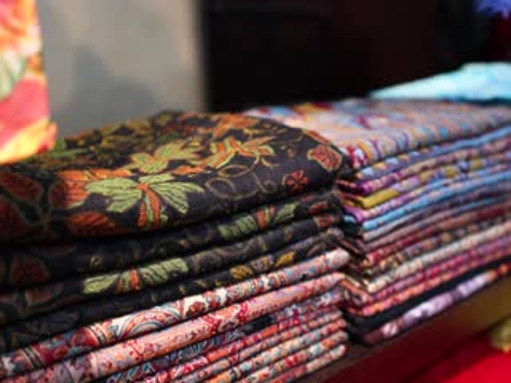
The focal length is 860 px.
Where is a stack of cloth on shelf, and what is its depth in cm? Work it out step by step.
Location: (425, 205)
Opposite edges: (412, 102), (435, 313)
Apparent size = sqrt((435 - 412)^2 + (313 - 102)^2) = 212 px
Physical size: about 19.2 cm
Distance = focal length * physical size / apparent size = 860 * 19.2 / 212 = 77.9 cm
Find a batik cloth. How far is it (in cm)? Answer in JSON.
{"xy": [154, 343], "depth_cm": 60.2}
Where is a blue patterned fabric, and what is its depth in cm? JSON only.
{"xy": [510, 85], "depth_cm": 93.3}
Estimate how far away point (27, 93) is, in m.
0.480
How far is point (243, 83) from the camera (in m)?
0.911
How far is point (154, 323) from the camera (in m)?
0.602
